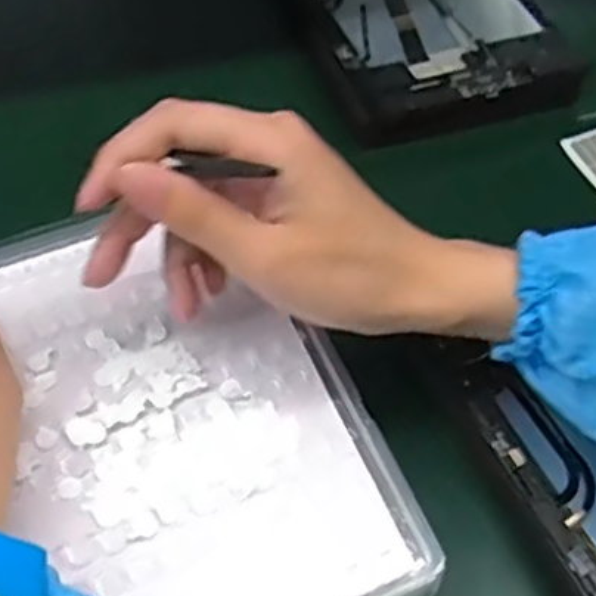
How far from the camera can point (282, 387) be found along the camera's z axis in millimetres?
372

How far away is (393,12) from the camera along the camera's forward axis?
0.57 meters

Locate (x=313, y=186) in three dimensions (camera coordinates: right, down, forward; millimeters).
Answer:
(6, -40, 315)

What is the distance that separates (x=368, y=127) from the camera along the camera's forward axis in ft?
1.70

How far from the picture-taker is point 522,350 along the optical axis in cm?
33.0

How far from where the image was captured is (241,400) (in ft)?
1.20

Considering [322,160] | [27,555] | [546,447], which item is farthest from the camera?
[546,447]

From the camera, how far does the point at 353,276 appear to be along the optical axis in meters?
0.32

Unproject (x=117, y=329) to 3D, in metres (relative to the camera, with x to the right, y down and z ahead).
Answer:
(-0.078, 0.014, 0.386)

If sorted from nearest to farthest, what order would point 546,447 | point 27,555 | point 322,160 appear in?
1. point 27,555
2. point 322,160
3. point 546,447

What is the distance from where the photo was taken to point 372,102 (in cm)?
51.7

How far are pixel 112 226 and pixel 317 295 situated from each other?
0.267 ft

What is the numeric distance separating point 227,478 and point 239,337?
2.61 inches

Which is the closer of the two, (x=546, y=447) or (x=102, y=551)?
(x=102, y=551)

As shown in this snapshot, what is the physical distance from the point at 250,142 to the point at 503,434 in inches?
6.38

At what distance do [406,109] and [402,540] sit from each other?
0.27 metres

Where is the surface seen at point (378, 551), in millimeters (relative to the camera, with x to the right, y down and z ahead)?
(31, 96, 338)

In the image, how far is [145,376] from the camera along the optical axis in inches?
14.65

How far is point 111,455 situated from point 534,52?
36.4cm

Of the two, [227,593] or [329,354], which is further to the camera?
[329,354]

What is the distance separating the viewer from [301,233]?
316mm

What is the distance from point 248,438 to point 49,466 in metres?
0.08
